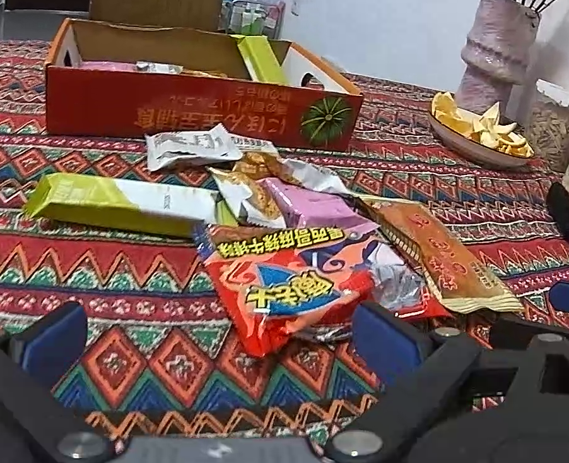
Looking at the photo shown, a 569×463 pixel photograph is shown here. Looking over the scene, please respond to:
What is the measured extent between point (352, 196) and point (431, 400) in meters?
0.346

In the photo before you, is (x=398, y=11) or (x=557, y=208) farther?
(x=398, y=11)

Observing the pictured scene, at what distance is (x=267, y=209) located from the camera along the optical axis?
0.350 meters

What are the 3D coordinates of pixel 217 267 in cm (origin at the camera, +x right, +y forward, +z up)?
(-3.9, 27.3, -2.1)

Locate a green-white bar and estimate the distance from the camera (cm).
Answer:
[125,204], 31.1 cm

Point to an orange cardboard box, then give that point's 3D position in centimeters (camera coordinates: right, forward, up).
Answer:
(200, 115), at (-8.1, 44.6, 11.2)

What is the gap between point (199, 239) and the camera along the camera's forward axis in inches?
11.87

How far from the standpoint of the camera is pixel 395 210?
0.410 meters

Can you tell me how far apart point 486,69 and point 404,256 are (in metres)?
0.575

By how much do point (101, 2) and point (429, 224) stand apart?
1128 millimetres

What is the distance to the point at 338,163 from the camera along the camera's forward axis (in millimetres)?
504

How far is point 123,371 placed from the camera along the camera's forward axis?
0.225m

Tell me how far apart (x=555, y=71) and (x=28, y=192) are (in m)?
0.906

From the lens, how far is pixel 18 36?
310.7 centimetres

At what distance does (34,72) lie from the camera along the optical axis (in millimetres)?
531

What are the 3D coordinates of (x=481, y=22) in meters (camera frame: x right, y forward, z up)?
(0.378, 0.760, 0.373)

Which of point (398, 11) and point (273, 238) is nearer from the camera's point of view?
point (273, 238)

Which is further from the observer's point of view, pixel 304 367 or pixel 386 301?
pixel 386 301

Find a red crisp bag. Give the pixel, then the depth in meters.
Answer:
(282,292), 0.266 meters

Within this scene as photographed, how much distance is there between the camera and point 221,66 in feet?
2.088
